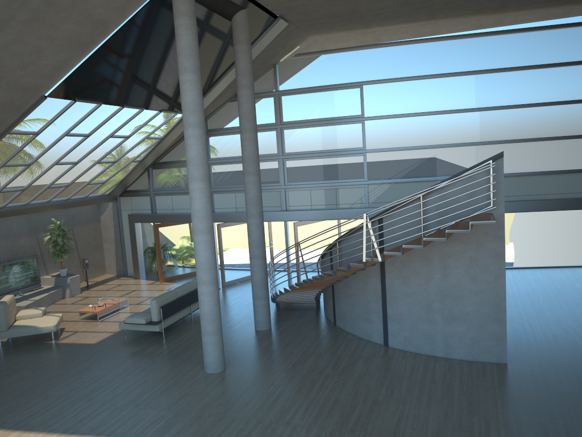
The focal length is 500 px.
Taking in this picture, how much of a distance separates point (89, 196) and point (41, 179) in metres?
3.27

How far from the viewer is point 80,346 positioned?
11042mm

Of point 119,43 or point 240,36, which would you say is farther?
point 240,36

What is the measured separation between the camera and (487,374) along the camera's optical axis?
835 centimetres

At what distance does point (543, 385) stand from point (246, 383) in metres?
4.76

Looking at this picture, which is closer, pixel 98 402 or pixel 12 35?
pixel 12 35

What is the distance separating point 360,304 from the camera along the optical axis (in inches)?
406

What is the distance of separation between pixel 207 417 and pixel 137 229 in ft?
36.0

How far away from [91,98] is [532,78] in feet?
35.5

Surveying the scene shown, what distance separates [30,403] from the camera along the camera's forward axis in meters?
8.38

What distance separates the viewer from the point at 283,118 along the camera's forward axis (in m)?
14.7

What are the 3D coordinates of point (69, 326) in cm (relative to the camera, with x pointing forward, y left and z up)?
(1252, 551, -269)

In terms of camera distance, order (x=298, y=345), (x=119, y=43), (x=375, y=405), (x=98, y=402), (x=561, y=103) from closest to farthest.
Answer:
(x=375, y=405) < (x=98, y=402) < (x=119, y=43) < (x=298, y=345) < (x=561, y=103)

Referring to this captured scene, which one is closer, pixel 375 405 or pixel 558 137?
pixel 375 405

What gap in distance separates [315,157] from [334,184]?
946 mm

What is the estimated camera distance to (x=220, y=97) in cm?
1462

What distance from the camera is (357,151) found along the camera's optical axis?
1414 cm

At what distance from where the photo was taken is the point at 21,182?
1251cm

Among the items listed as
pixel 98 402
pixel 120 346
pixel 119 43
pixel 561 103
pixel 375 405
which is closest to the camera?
pixel 375 405

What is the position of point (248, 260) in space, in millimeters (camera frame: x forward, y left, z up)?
(16325, 1371, -1353)

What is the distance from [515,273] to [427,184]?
398cm

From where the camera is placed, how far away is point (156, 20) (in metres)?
9.21

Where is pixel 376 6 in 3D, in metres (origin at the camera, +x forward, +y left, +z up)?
(11.63, -1.97, 4.88)
